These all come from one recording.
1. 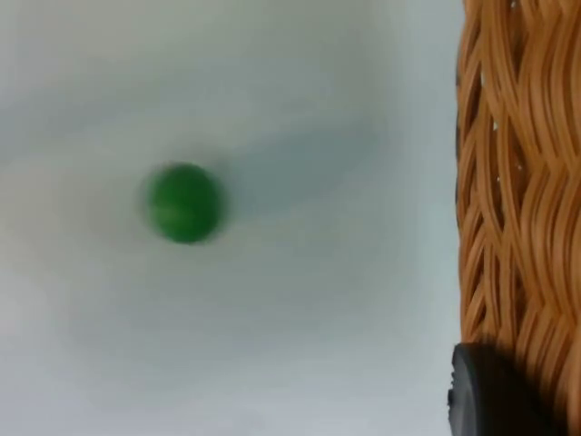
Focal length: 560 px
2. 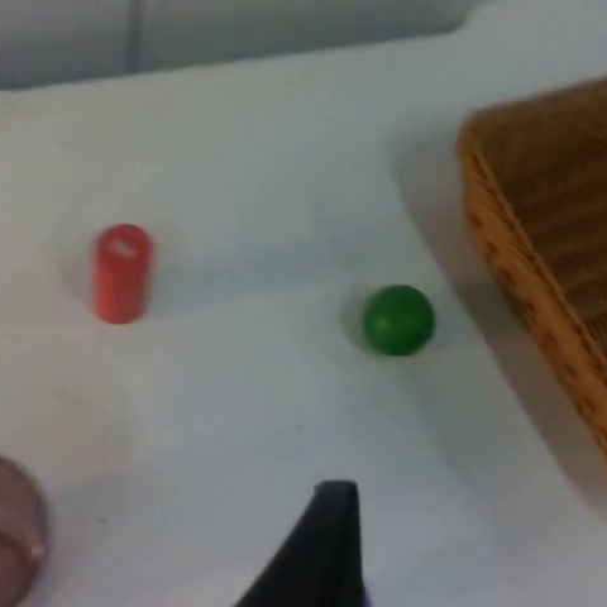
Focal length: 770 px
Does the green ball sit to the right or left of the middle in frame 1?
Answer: left
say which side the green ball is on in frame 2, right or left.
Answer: right
